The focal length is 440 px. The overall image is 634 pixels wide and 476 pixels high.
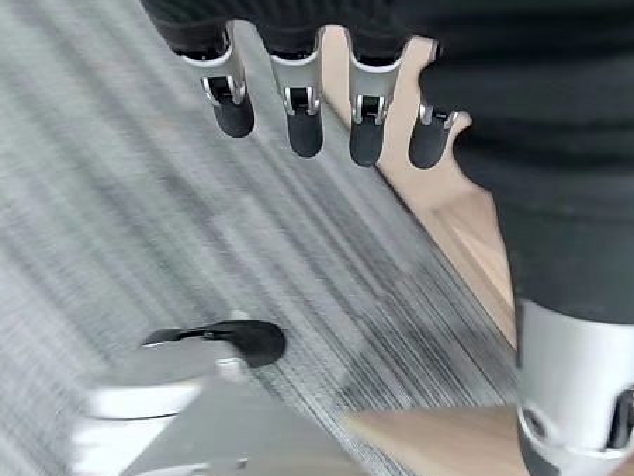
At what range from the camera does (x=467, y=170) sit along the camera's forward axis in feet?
0.260

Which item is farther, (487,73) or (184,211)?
(184,211)

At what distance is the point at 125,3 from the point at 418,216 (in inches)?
21.29

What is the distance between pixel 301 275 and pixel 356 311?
0.335 ft

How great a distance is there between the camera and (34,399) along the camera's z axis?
0.554 metres

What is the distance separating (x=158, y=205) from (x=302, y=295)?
9.51 inches

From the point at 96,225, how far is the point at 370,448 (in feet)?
1.629

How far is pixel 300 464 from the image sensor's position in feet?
0.532

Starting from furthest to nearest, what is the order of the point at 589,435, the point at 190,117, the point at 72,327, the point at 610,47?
the point at 190,117, the point at 72,327, the point at 589,435, the point at 610,47

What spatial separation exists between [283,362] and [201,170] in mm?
305

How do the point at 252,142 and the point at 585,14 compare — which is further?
the point at 252,142

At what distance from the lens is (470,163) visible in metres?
0.077

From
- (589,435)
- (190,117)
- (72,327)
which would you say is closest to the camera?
(589,435)

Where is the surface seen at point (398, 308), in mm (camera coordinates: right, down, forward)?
(131, 114, 693)

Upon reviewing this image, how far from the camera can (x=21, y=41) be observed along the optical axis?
2.050 feet

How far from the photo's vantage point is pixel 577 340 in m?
0.074

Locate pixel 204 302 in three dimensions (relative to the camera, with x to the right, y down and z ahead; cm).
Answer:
(-15.8, 9.2, 62.1)

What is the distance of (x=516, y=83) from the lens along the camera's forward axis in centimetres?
6.2

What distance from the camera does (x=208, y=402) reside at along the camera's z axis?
0.242m

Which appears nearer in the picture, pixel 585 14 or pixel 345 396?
pixel 585 14

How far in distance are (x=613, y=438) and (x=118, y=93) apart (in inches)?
27.55

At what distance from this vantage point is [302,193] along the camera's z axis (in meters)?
0.687

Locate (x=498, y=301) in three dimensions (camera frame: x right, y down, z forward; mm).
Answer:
(299, 105, 706)
